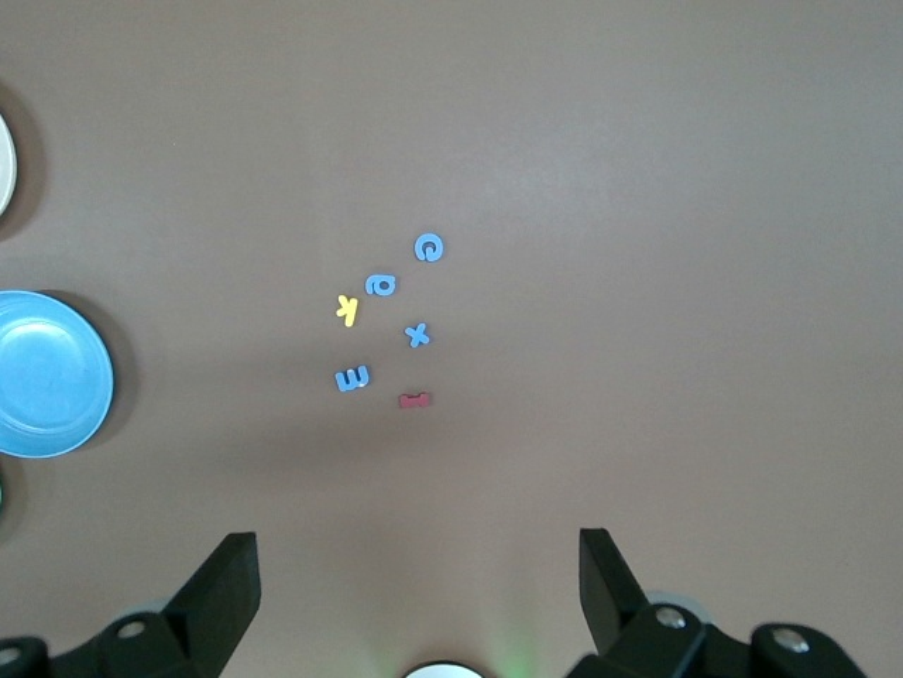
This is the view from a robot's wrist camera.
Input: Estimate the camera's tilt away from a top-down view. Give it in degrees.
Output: 10°.
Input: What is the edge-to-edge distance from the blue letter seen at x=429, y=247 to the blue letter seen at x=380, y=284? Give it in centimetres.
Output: 3.7 centimeters.
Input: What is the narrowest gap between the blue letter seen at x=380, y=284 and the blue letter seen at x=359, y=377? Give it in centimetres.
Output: 8.4 centimeters.
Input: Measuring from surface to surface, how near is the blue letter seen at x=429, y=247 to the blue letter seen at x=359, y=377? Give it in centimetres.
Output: 14.1 centimeters.
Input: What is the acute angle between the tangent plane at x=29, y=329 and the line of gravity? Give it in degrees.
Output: 89°.
